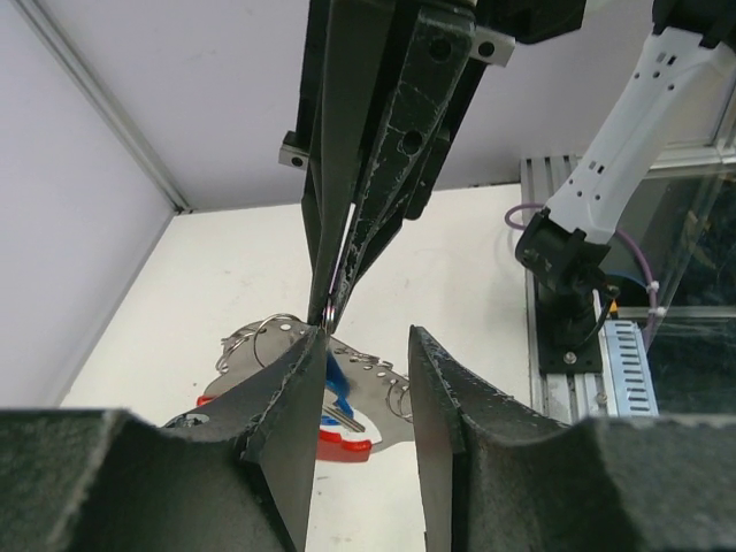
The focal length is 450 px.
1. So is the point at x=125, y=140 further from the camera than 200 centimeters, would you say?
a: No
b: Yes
a: No
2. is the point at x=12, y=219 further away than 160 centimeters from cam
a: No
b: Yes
a: No
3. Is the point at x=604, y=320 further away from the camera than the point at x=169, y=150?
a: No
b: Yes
a: No
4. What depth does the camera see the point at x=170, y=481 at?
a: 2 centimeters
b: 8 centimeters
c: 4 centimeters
c: 4 centimeters
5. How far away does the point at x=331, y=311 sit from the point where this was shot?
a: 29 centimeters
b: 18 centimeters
b: 18 centimeters
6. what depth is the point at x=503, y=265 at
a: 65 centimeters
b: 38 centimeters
a: 65 centimeters
